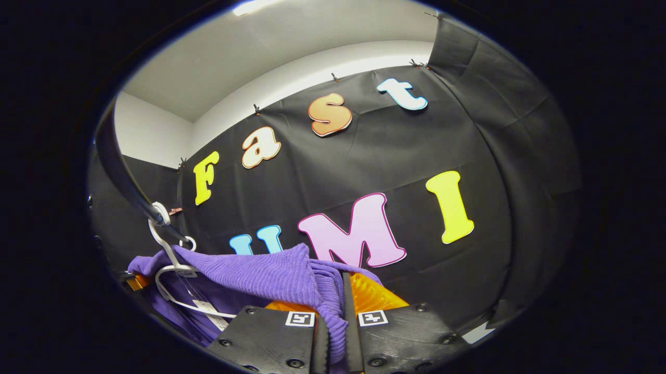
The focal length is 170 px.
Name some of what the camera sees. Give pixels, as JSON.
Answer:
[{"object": "rail", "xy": [123, 176]}]

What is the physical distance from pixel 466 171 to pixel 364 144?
1.478 ft

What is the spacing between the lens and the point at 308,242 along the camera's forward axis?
0.595 m

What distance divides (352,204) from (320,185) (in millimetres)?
150

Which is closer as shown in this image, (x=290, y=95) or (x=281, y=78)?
(x=290, y=95)

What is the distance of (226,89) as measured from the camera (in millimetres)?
1399

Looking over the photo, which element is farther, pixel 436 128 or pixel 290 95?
pixel 290 95

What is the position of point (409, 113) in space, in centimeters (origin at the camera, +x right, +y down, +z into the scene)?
(34.2, -39.9, 61.6)

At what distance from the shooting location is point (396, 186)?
565 mm

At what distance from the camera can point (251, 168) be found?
28.63 inches

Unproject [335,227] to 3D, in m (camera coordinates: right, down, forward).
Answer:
(0.007, 0.146, 0.581)

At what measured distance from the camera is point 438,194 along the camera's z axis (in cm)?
52.1

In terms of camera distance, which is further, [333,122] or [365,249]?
[333,122]

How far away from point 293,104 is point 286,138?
26.4 centimetres

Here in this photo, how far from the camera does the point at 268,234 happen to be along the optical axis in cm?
63.5

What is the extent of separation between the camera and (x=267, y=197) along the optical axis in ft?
2.225

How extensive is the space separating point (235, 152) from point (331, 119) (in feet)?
1.812

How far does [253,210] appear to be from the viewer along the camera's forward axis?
2.222ft
